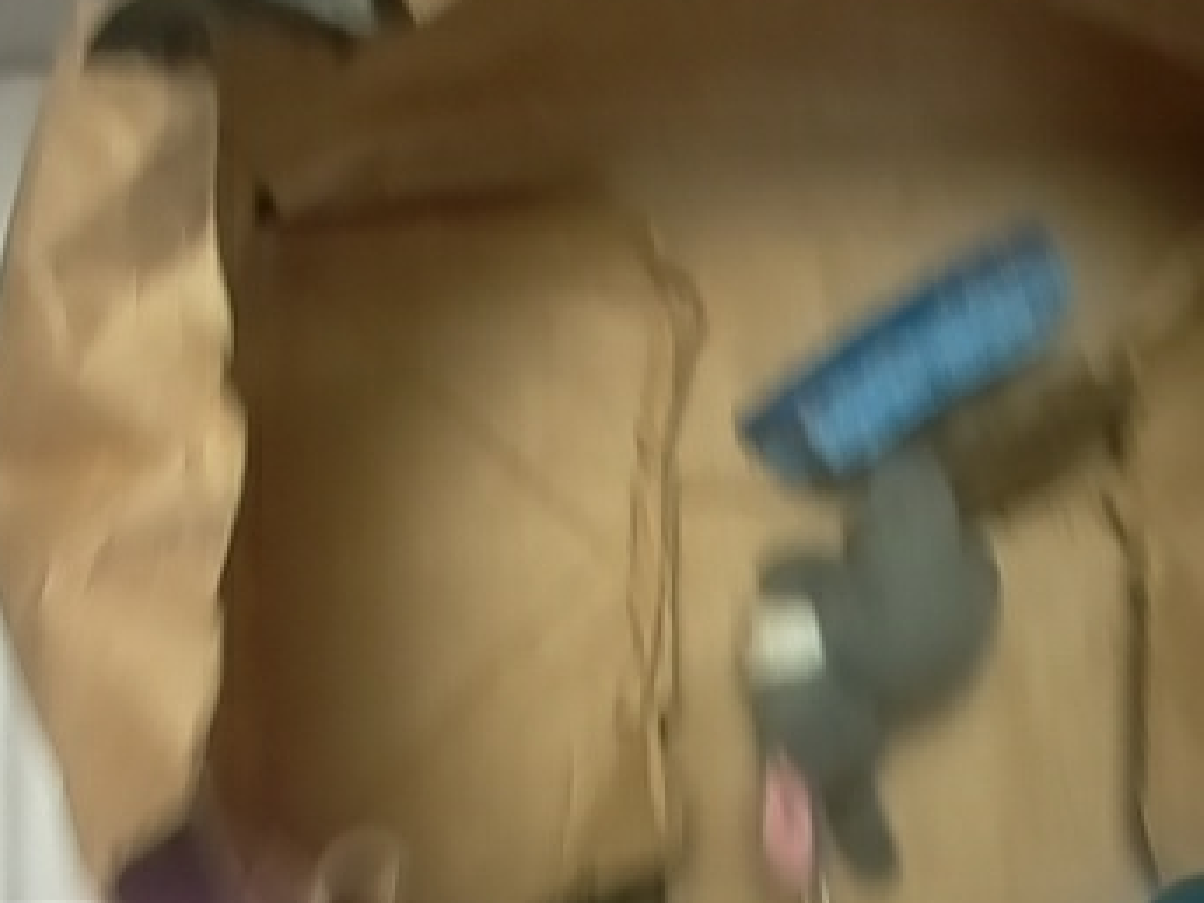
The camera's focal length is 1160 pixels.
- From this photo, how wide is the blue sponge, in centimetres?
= 2.6
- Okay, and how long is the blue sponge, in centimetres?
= 7.4
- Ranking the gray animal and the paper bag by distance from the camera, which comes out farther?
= gray animal
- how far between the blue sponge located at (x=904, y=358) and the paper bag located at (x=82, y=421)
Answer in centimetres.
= 15.2
